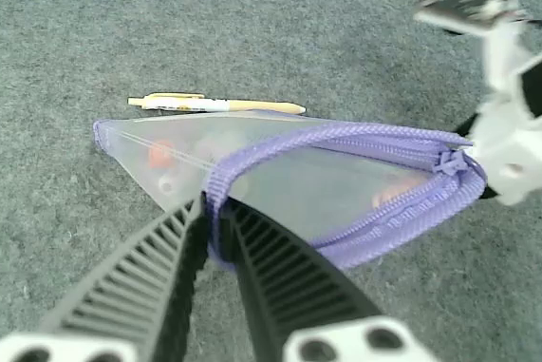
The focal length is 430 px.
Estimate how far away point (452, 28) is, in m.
0.209
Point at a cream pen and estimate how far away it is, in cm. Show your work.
Position in the image: (217, 104)
Opposite edges: (128, 100), (303, 106)
Apparent size = √((303 − 128)² + (106 − 100)²) = 175 px
Physical size ≈ 14.4 cm
Depth = focal length × physical size / apparent size = 430 × 14.4 / 175 = 35.4 cm
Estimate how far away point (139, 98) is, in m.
0.331
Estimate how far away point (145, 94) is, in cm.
33.5
